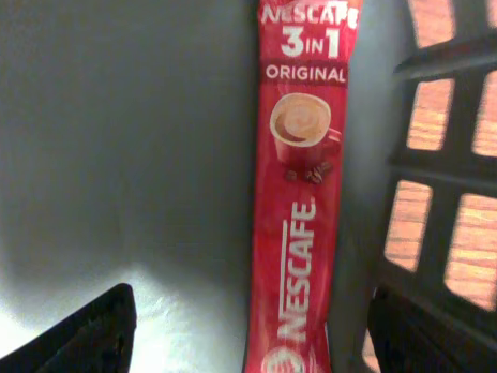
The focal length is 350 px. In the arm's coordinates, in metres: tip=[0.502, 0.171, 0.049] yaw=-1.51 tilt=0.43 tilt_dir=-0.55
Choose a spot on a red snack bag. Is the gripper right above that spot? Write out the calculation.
Red snack bag: pixel (307, 18)
Spot straight below the gripper: (229, 272)
Offset right in the image ≈ 0.022 m
Offset up in the image ≈ 0.081 m
Image right, in the arm's axes = (cos(yaw), sin(yaw)) = (cos(-1.51), sin(-1.51)) = (0.061, -0.998)
Image up, in the arm's axes = (-sin(yaw), cos(yaw)) = (0.998, 0.061)
Move = offset right × image right + offset up × image up = 0.022 × (0.061, -0.998) + 0.081 × (0.998, 0.061) = (0.082, -0.017) m
Target = tip + move = (0.502, 0.171) + (0.082, -0.017) = (0.584, 0.154) m
Length of the move = √(0.082² + (-0.017)²) = 0.084 m
Lined up (within 0.02 m)? 0.084 ≥ 0.02, so no
